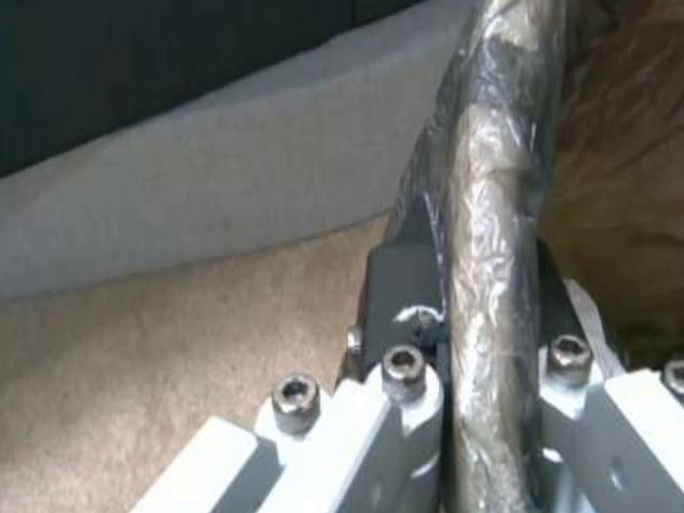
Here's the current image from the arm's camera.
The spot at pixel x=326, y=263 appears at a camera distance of 565 mm.
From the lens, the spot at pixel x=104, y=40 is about 390 mm away.
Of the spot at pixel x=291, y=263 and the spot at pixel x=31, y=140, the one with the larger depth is the spot at pixel x=291, y=263.
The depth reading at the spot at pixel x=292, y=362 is 517 mm.
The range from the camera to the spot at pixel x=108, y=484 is 481 mm.
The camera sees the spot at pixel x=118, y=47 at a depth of 396 mm.
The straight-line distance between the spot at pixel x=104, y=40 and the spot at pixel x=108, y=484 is 285 mm.
